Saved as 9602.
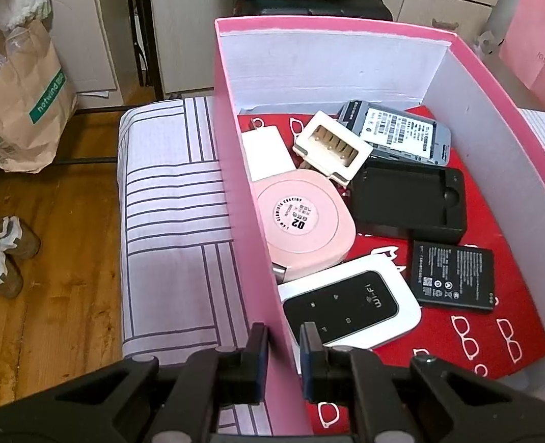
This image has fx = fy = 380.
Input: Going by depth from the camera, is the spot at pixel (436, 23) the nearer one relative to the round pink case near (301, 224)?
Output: no
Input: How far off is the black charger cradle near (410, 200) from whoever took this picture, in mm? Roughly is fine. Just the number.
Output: 271
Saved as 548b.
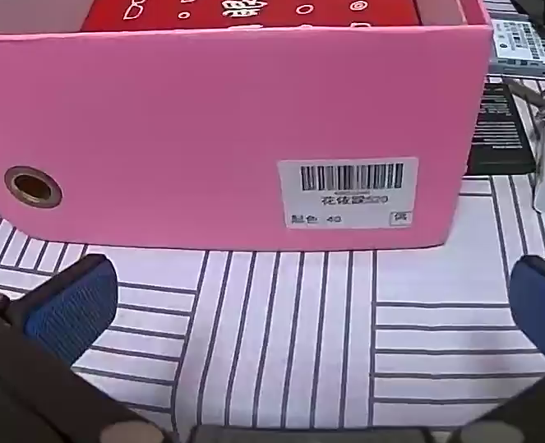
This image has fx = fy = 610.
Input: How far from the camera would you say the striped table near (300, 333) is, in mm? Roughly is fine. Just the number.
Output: 246
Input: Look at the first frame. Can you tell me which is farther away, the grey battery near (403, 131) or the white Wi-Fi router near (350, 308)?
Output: grey battery
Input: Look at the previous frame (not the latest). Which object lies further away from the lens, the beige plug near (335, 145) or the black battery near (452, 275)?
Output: beige plug
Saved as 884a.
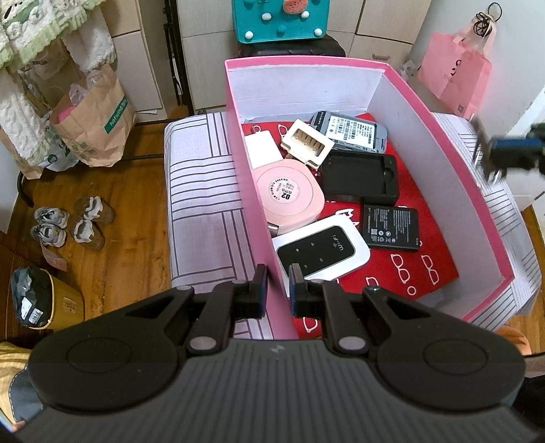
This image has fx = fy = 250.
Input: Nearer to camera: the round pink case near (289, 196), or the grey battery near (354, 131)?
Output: round pink case
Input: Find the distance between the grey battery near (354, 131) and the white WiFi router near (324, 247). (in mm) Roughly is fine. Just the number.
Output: 160
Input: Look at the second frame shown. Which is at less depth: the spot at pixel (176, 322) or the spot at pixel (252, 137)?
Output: spot at pixel (252, 137)
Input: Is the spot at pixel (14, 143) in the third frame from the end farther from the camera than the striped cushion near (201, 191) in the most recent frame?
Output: yes
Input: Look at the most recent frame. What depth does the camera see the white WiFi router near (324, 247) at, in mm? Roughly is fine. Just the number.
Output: 234
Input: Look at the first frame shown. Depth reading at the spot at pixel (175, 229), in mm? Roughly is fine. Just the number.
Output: 269
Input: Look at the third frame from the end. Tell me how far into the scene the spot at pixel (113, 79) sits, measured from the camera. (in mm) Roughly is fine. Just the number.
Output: 1121
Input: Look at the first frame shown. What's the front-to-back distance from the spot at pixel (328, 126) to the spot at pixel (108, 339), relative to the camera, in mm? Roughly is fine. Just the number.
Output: 562
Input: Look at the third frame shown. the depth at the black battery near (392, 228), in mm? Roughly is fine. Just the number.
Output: 244
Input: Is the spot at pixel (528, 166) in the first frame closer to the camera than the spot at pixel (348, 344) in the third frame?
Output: no
